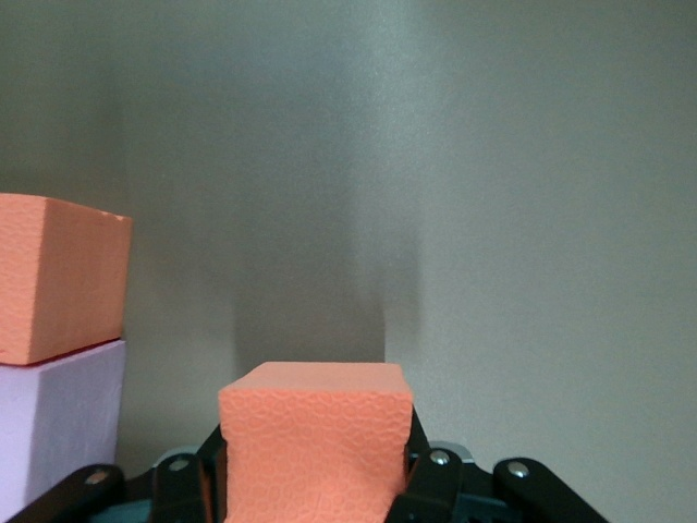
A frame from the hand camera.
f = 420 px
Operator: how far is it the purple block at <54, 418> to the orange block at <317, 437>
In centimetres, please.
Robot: approximately 10.5 centimetres
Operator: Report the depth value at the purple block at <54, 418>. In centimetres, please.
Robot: approximately 15.7 centimetres
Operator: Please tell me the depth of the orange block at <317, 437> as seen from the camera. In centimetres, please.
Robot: approximately 12.8 centimetres
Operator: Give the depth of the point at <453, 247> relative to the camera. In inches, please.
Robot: approximately 8.3 inches
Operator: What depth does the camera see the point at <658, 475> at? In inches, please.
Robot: approximately 8.2 inches
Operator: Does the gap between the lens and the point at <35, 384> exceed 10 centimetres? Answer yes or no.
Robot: yes
